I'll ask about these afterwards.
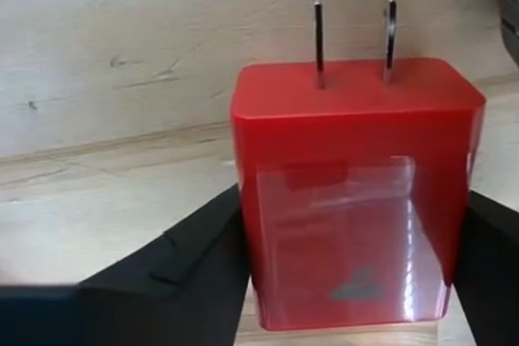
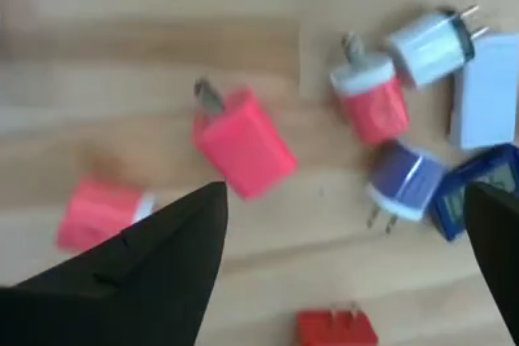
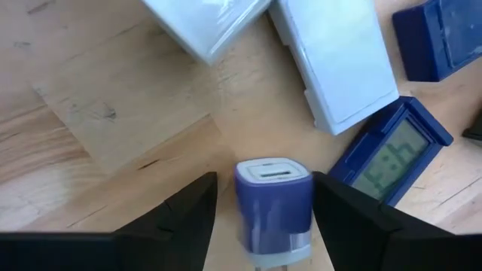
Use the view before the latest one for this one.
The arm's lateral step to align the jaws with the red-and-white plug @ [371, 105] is 18mm to the right.
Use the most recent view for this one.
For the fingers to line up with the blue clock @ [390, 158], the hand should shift 58mm to the right.
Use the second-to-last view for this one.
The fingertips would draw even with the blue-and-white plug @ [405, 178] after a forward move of 96mm.
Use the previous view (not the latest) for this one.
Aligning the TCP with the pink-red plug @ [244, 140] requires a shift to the left.
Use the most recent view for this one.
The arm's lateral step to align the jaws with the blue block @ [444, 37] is 72mm to the right.
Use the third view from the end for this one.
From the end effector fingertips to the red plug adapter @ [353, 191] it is 31mm.
